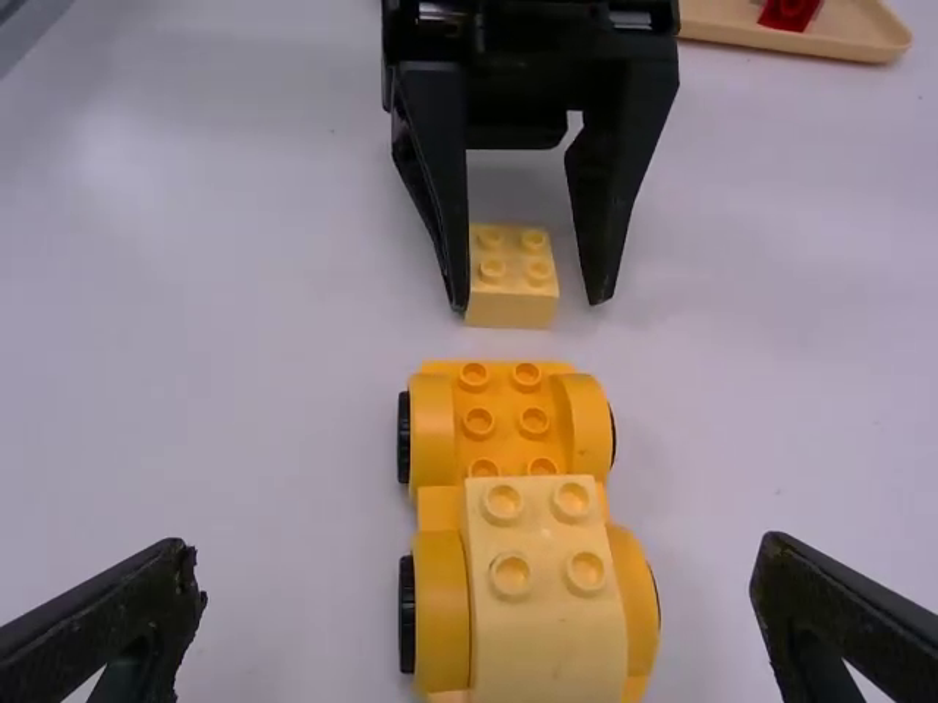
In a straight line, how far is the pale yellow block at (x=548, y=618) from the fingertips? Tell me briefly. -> The fingertips are 1.4 in from the pale yellow block at (x=548, y=618).
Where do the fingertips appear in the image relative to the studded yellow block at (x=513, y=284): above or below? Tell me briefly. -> The fingertips appear below the studded yellow block at (x=513, y=284) in the image.
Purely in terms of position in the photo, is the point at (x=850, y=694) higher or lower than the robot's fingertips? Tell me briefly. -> The point at (x=850, y=694) is lower in the photo.
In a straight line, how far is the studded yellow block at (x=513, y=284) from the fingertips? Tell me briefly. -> The fingertips are 4.9 in from the studded yellow block at (x=513, y=284).
